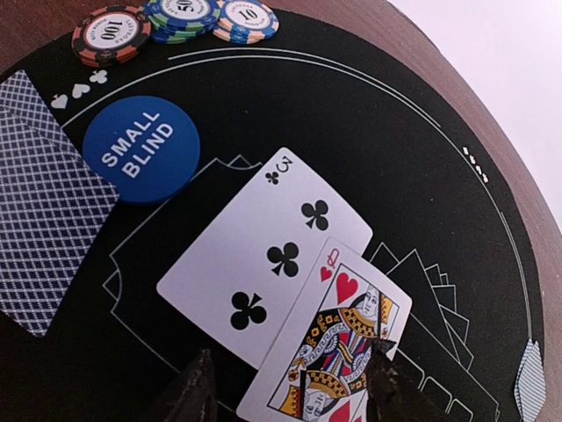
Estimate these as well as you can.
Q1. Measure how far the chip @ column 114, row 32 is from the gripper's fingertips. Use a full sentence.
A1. The gap from the gripper tips to the chip @ column 114, row 32 is around 162 mm.

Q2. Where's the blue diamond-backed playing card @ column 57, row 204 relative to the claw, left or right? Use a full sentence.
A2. From the hand's current position, the blue diamond-backed playing card @ column 57, row 204 is to the left.

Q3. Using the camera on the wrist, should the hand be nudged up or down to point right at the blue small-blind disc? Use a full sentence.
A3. For the fingers to point right at the blue small-blind disc, the wrist-cam view says move up.

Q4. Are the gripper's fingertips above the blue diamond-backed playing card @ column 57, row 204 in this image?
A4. No.

